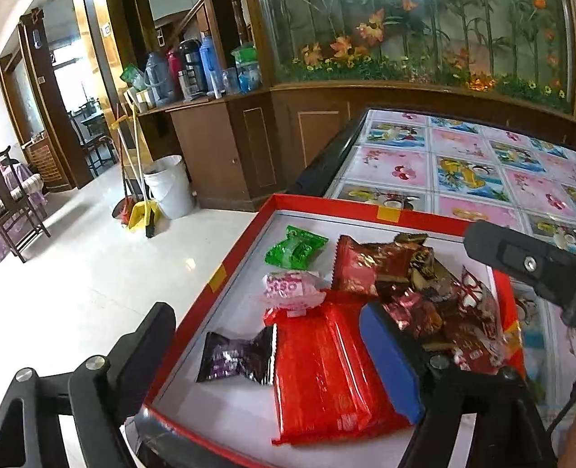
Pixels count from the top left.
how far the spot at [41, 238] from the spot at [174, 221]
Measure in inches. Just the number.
65.8

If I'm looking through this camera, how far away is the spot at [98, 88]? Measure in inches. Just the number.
62.4

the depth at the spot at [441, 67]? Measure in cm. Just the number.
104.4

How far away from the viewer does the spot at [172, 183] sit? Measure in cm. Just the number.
169.3

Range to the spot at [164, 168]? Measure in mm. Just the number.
1811

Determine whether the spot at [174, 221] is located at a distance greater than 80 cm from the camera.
yes

